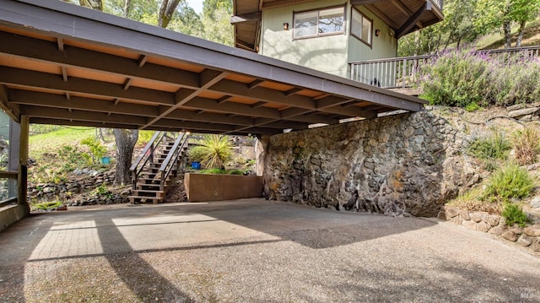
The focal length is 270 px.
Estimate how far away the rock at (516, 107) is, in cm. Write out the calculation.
Endpoints: (506, 109), (526, 104)
True size: about 37.5 cm
Apparent size = sqrt((526 - 506)^2 + (109 - 104)^2) = 21 px
Depth = focal length * true size / apparent size = 270 * 37.5 / 21 = 482.1 cm
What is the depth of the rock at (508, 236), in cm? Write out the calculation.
Endpoints: (502, 232), (517, 239)
True size: about 22.3 cm
Apparent size = sqrt((517 - 502)^2 + (239 - 232)^2) = 17 px
Depth = focal length * true size / apparent size = 270 * 22.3 / 17 = 354.2 cm
